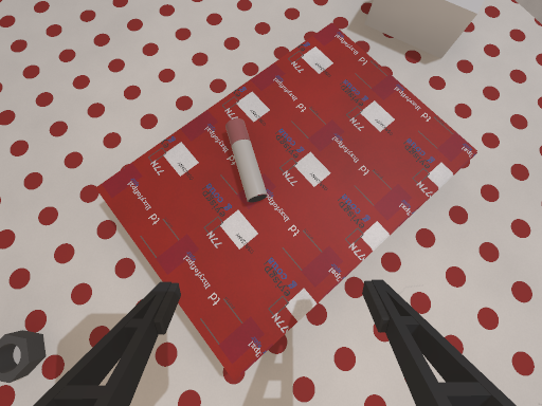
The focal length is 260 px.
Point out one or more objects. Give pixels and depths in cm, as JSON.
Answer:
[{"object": "nut", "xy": [29, 351], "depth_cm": 12.7}, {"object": "block", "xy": [423, 21], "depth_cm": 17.0}, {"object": "book", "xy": [318, 182], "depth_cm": 14.0}, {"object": "battery", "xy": [246, 161], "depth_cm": 13.1}]

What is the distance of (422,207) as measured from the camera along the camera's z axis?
0.515ft

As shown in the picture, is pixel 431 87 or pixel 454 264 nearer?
pixel 454 264

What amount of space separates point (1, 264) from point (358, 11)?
0.28m

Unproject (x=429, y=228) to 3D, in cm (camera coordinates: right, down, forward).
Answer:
(9.2, 1.5, 15.4)

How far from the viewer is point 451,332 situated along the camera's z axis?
0.14 m

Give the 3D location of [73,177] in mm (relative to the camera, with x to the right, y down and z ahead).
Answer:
(-120, -16, 160)

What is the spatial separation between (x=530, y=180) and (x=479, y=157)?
33mm

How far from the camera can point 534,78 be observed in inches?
7.13

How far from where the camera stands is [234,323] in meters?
0.12

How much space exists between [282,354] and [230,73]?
0.18 m

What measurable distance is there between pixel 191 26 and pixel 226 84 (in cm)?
5.5

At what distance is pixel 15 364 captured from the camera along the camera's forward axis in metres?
0.13

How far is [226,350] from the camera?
119mm

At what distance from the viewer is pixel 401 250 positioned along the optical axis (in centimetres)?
15.1

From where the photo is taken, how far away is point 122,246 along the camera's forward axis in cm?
15.0

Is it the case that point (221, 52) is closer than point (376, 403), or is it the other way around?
point (376, 403)

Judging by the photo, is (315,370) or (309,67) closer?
(315,370)
